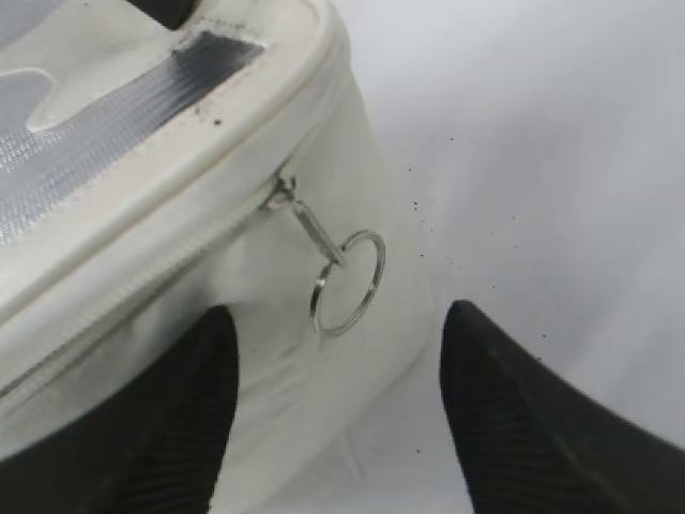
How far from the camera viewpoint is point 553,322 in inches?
7.75

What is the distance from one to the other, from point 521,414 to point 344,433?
141 millimetres

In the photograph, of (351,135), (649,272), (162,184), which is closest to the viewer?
(162,184)

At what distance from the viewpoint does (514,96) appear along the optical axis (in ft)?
0.80

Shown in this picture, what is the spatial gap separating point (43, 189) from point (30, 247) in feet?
0.06

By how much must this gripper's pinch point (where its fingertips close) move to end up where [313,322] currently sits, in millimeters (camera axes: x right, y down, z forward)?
(-8, -2, 25)

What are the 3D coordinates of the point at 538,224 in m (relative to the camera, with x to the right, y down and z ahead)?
(0.079, -0.005, 0.215)

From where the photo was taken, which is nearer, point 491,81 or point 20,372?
point 20,372

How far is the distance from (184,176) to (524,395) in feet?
0.21

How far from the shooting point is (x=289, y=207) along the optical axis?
0.11 m

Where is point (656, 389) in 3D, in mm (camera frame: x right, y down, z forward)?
(104, 50, 176)

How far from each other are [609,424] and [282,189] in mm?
67

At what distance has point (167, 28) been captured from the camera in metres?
0.14

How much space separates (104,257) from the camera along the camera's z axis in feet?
0.29

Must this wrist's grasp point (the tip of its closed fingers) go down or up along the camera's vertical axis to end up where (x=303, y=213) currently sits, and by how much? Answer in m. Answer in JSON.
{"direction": "up", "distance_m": 0.031}

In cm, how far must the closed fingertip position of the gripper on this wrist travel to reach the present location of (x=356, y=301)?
3.9

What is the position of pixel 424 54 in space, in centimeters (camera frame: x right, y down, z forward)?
(4.2, -9.6, 27.6)

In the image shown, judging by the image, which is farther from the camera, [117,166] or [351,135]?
[351,135]

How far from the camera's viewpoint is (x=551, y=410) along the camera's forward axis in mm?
77

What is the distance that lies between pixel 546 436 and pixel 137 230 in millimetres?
70

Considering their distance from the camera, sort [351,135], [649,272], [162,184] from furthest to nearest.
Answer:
[649,272] → [351,135] → [162,184]

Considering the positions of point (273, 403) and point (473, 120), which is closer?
point (273, 403)

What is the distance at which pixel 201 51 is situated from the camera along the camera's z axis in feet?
0.40

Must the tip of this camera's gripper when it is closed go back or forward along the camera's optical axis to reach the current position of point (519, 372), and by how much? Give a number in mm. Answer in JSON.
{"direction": "back", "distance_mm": 34}

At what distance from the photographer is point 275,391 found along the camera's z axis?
0.15 metres

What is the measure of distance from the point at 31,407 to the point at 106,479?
0.174 feet

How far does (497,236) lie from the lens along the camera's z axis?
21.9 centimetres
